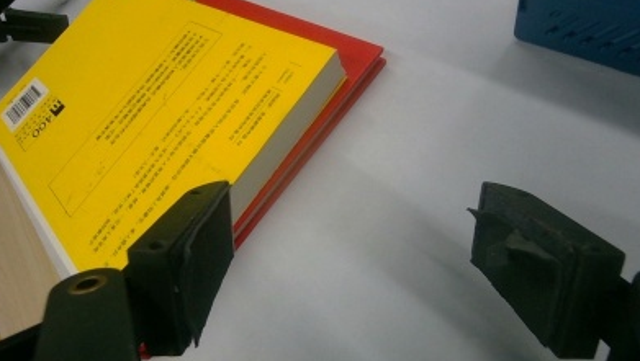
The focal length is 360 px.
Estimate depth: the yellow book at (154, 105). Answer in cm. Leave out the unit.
18.1
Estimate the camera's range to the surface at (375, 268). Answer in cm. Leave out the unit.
13.6
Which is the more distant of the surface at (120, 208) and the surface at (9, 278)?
surface at (9, 278)
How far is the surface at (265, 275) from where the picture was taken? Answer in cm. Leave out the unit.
15.1
